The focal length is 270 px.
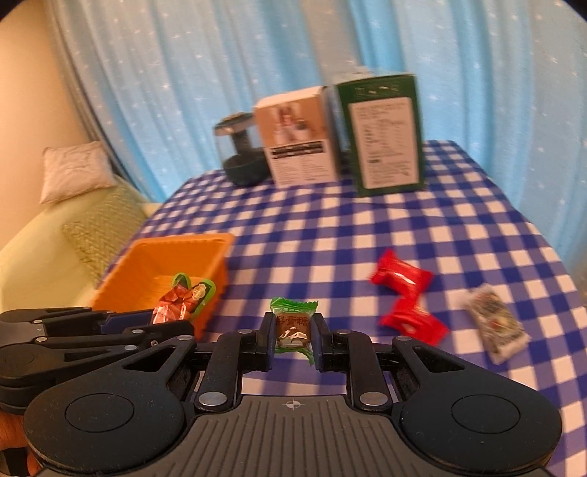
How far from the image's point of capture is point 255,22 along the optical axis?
0.57 metres

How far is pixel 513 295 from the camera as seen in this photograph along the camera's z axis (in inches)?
9.39

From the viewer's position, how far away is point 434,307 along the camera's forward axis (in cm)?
27.0

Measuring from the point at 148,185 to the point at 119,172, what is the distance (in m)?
0.21

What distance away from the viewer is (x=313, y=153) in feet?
1.67

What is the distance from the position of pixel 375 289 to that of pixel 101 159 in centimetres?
149.8

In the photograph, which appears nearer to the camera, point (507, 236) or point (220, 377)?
point (220, 377)

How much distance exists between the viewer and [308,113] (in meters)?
0.46

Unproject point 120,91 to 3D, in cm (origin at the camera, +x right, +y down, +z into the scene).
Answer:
(-80.5, -76.1, 92.8)

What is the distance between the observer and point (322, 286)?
33.9 cm

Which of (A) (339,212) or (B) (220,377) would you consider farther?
(A) (339,212)

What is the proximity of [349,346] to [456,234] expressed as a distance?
0.33m

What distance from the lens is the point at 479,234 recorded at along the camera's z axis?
31.8 centimetres

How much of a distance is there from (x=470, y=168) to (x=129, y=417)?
1.953ft

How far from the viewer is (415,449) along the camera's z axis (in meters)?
0.04

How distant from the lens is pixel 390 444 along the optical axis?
1.65 inches

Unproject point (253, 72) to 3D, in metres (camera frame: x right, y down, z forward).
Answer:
(-0.116, -0.543, 0.686)

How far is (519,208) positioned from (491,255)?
0.56 metres

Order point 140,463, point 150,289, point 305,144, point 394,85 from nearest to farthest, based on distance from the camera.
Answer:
point 140,463
point 394,85
point 150,289
point 305,144

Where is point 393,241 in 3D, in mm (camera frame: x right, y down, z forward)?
(138, -17, 358)

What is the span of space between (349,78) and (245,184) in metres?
0.34

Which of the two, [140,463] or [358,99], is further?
[358,99]

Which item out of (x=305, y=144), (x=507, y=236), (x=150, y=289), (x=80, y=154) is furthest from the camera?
(x=80, y=154)
